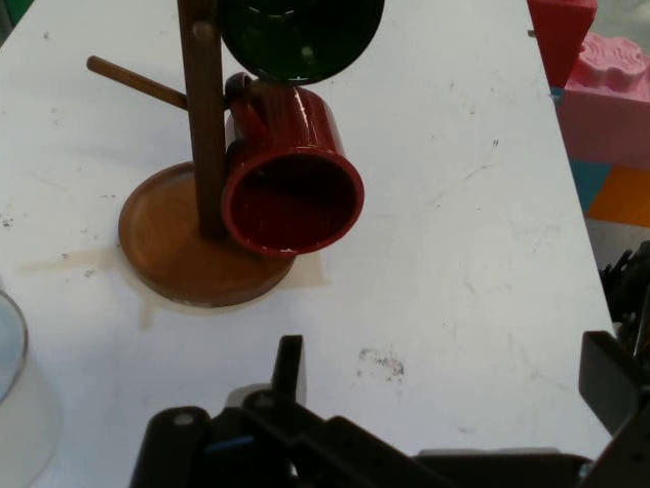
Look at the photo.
> Is pixel 126,122 nearer to the camera than pixel 622,132, or the other way round?
Pixel 126,122
> Please estimate how far pixel 622,132 lies from pixel 550,214. A rough figure will do. Write numbers in words.
Seven hundred twenty-two millimetres
> hey which is further back, pixel 198,263 or pixel 453,172
Pixel 453,172
